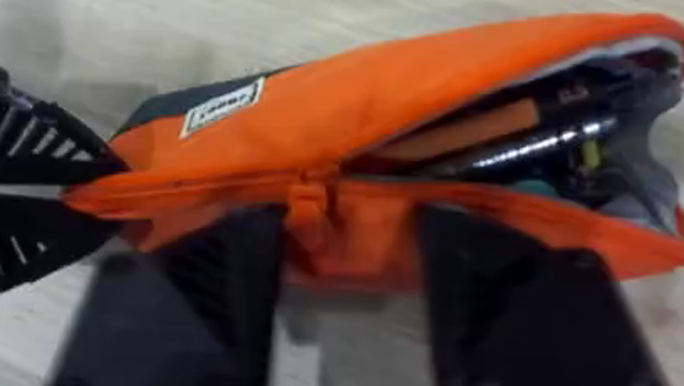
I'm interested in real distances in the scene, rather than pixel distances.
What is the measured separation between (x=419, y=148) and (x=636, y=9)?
121 millimetres

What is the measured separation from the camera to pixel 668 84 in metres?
0.216

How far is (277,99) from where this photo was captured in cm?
22.8

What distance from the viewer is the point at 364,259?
0.698 ft

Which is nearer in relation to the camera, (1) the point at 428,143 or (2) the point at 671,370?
(1) the point at 428,143

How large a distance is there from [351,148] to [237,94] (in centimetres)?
6.4

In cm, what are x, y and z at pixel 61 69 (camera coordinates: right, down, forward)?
(-13.9, -6.1, 30.3)

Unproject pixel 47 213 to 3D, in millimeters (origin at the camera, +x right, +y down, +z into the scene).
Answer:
(-99, 7, 208)

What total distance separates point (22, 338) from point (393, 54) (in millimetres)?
234

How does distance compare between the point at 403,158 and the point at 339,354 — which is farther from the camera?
the point at 339,354

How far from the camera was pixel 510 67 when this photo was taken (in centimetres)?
19.5

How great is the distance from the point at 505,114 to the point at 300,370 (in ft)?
0.487

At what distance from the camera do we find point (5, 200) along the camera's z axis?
0.663ft

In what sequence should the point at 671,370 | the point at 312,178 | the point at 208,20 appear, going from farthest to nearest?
the point at 208,20 > the point at 671,370 > the point at 312,178

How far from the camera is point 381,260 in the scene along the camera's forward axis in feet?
0.697

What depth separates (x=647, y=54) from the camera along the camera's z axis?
0.207 metres

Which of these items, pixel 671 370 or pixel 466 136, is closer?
pixel 466 136

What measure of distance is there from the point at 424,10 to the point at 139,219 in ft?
0.497

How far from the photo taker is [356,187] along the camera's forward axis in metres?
0.208

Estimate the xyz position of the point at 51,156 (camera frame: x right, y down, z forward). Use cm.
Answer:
(-9.9, -1.2, 20.9)

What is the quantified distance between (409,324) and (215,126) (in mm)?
123

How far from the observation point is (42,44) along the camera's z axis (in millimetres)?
304

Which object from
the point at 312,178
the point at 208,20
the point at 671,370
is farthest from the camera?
the point at 208,20
